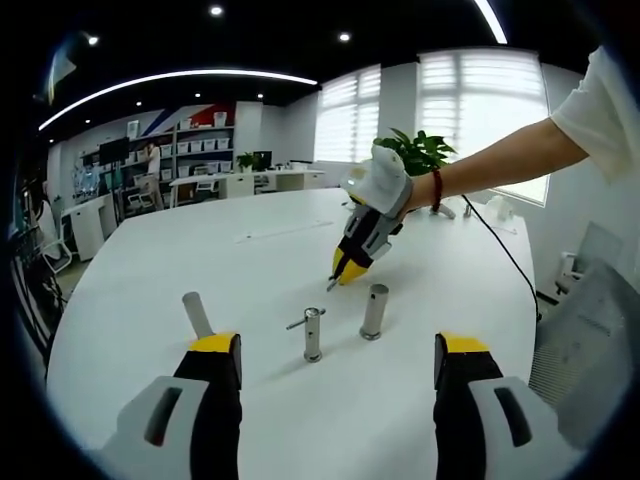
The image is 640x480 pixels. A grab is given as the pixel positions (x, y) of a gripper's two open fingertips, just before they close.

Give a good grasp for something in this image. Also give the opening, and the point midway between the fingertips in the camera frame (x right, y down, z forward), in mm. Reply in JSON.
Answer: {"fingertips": [[355, 308], [393, 315]], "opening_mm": 42, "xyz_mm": [44, 73, 216]}

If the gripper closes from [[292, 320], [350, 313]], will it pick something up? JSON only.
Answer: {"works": false, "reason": "misses"}

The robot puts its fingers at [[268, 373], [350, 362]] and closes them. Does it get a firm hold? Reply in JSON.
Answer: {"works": false, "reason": "misses"}

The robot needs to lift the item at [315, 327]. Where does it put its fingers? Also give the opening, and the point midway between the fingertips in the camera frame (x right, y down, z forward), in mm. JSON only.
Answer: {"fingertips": [[285, 350], [323, 324]], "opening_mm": 49, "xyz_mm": [-26, 86, 180]}

